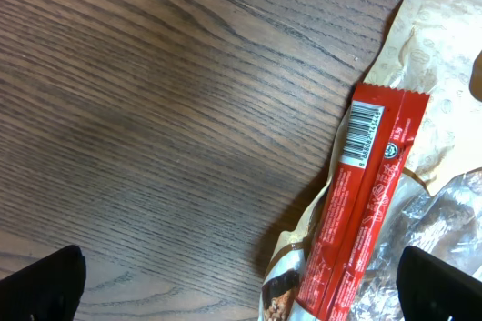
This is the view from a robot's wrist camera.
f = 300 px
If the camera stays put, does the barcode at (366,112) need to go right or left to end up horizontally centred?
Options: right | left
left
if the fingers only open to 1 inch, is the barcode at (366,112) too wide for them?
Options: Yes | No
No
